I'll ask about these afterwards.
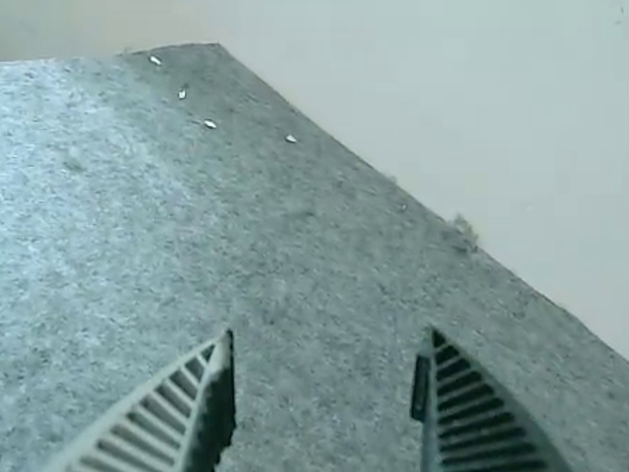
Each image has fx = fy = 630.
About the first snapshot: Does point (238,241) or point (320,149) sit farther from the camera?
Point (320,149), I'd say.
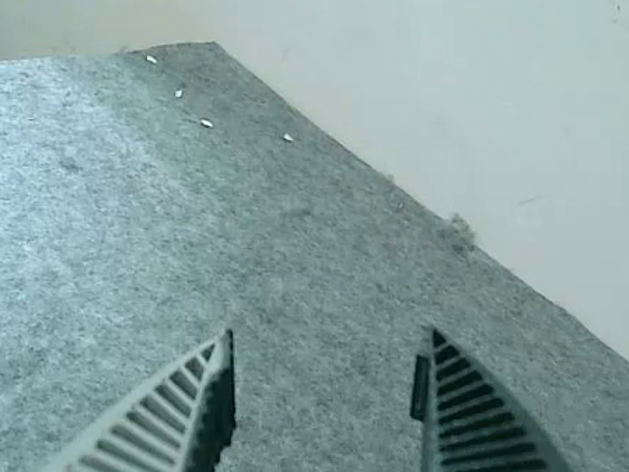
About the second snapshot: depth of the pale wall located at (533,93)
Around 48.8 centimeters.
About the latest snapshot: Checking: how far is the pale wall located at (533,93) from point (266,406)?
Somewhere around 32.1 centimeters.
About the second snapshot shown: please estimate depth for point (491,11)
The camera is 49.3 centimeters from point (491,11).
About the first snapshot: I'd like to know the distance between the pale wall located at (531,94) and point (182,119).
That's roughly 27.7 centimeters.
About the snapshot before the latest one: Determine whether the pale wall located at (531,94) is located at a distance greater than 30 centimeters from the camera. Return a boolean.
true
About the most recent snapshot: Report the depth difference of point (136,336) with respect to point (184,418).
Looks like 22.1 centimeters.
